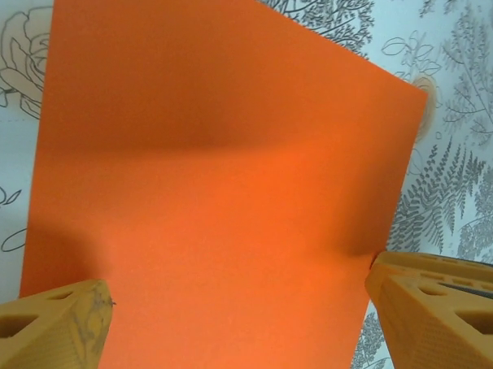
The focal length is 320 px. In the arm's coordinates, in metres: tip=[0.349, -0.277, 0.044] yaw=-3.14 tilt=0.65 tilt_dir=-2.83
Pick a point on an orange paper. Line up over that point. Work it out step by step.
Orange paper: pixel (223, 153)
Going straight down, the gripper lands at: (192, 249)
Error right in the picture ≈ 0.014 m
Error up in the picture ≈ 0.035 m
Picture right, in the arm's axes = (cos(yaw), sin(yaw)) = (cos(-3.14), sin(-3.14)) = (-1.000, -0.002)
Picture up, in the arm's axes = (-sin(yaw), cos(yaw)) = (0.002, -1.000)
Move = error right × picture right + error up × picture up = 0.014 × (-1.000, -0.002) + 0.035 × (0.002, -1.000) = (-0.014, -0.035) m
New position = tip + move = (0.349, -0.277) + (-0.014, -0.035) = (0.335, -0.312) m
Distance to move = √((-0.014)² + (-0.035)²) = 0.038 m
Already lined up (within 0.02 m)? 0.038 ≥ 0.02, so no
